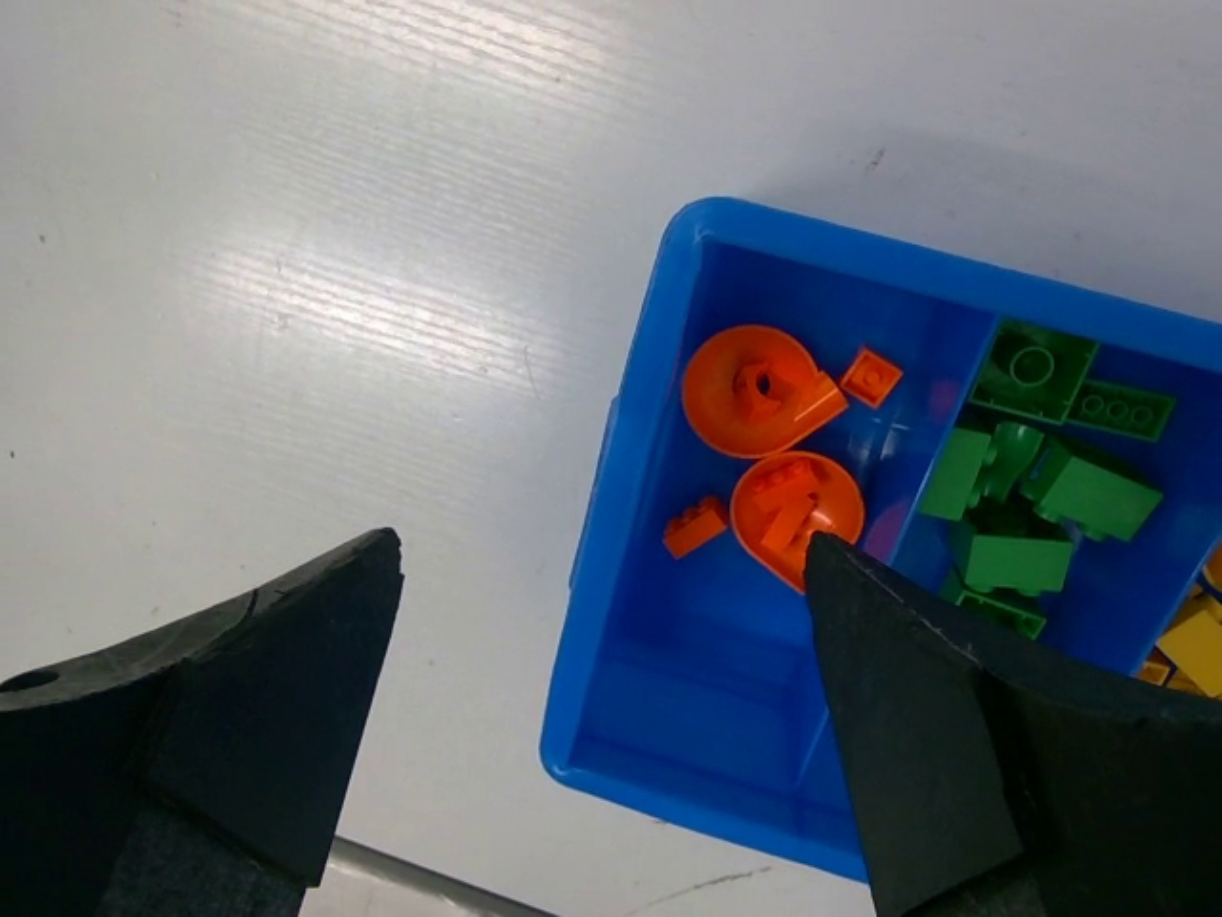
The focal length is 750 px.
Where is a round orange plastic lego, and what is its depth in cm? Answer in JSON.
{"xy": [757, 396], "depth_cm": 25.5}
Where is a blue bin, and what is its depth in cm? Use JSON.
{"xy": [684, 705], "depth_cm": 29.0}
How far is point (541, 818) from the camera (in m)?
0.379
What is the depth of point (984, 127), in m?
0.238
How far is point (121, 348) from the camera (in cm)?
32.0
